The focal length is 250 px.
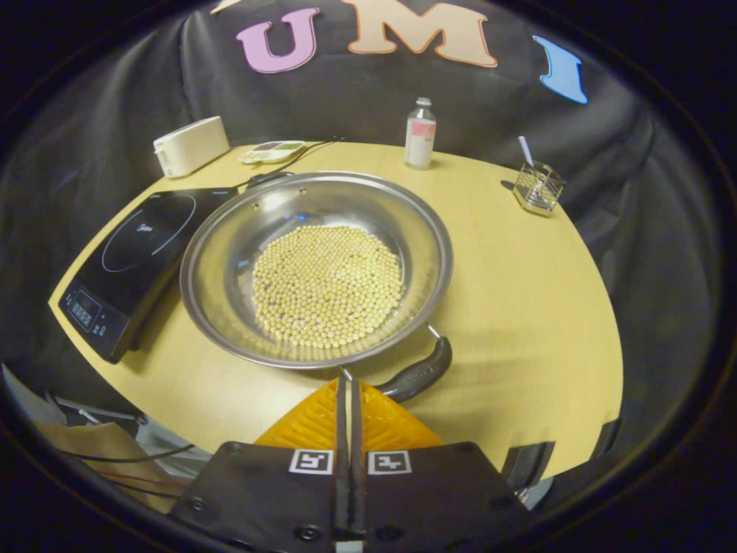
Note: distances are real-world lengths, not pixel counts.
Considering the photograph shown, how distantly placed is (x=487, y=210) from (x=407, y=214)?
8.78 inches

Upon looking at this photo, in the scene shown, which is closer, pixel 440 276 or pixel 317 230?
pixel 440 276

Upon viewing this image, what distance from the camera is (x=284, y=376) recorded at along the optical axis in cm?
20.2

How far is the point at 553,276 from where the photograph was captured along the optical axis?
296 millimetres

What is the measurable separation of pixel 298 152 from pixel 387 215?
1.508 ft

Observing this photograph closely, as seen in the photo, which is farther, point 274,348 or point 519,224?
point 519,224

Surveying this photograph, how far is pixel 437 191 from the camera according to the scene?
0.437 metres

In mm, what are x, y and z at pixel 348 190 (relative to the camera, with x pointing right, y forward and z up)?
(-24, 304, 128)

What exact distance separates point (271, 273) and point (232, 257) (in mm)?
54

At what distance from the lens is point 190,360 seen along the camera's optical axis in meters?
0.200

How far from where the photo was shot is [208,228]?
0.236 metres

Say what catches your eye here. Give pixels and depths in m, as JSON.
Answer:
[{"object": "induction cooktop", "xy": [141, 253], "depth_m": 0.234}, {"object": "small bottle", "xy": [420, 134], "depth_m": 0.424}, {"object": "white toaster", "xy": [191, 146], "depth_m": 0.457}, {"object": "pale wooden worktop", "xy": [517, 292], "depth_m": 0.278}]

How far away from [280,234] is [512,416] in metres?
0.362

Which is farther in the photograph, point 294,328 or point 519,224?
point 519,224

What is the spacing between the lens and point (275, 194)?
0.295m

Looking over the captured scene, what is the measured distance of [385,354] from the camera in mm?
222

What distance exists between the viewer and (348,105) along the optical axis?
0.532m

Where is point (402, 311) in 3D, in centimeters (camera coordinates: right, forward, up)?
(3.2, 22.8, -3.7)
